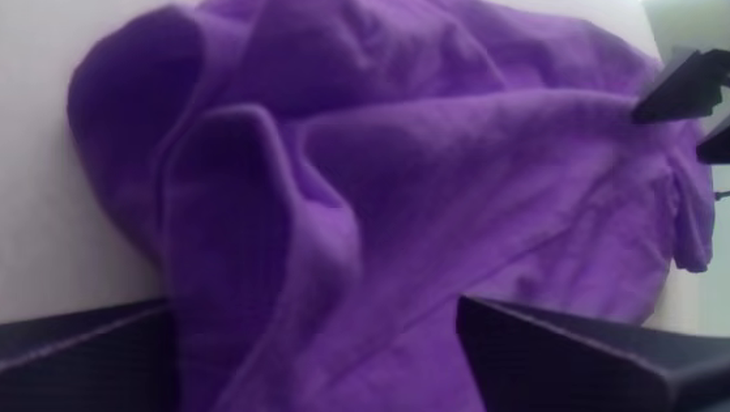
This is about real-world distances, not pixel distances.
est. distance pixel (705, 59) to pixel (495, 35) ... 18.1 cm
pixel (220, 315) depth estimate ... 9.5 cm
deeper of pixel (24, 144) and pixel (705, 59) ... pixel (705, 59)
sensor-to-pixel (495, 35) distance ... 19.3 cm
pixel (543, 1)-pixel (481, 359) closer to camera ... pixel (481, 359)
